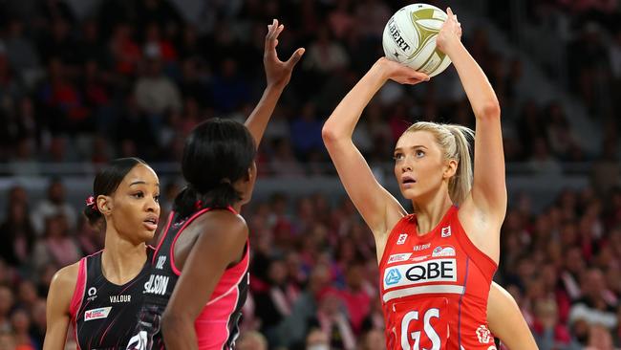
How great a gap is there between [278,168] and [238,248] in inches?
774

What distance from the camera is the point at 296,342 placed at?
2042cm

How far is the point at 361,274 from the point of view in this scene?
22.7 meters

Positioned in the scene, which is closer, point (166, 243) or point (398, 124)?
point (166, 243)

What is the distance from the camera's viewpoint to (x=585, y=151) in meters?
33.0

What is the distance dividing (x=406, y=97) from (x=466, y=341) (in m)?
21.7

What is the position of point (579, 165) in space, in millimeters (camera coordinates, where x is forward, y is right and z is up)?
(31016, 3931, 133)

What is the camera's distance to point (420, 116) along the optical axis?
29.8 metres

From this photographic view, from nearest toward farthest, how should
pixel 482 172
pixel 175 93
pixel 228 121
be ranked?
1. pixel 228 121
2. pixel 482 172
3. pixel 175 93

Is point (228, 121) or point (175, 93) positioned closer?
point (228, 121)

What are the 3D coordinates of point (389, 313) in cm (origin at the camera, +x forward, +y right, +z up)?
(962, 36, -63)

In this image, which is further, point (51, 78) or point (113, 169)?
point (51, 78)

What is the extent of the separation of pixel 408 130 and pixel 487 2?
2763 centimetres

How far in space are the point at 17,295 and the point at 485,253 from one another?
427 inches

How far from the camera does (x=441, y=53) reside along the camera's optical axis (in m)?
10.3

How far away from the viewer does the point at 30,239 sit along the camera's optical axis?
863 inches

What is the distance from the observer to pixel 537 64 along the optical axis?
35969mm

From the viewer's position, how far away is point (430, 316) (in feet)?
30.4

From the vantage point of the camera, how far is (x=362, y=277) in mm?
22750

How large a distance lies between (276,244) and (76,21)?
7145 millimetres

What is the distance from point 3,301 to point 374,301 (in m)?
4.84

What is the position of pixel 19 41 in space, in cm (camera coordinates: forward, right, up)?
(2792, -383, 175)

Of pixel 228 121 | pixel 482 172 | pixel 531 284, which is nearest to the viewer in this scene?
pixel 228 121
